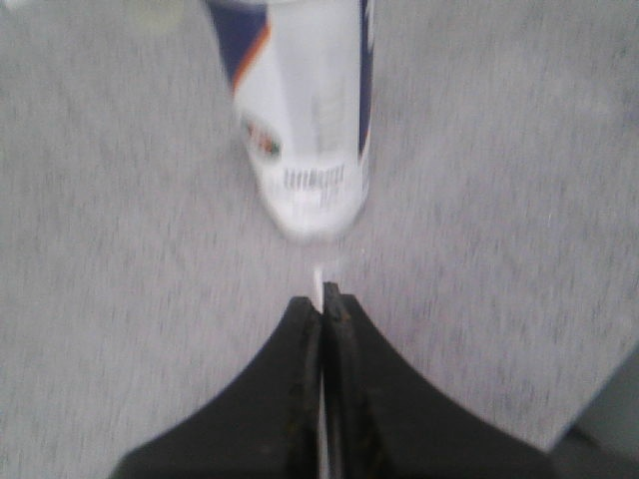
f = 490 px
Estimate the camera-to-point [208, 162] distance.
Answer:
About 39.2 centimeters from the camera.
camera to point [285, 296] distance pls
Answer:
I'd estimate 32.6 centimeters.
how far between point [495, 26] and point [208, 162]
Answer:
I'd say 28.7 centimeters.
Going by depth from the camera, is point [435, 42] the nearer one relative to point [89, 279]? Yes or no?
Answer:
No
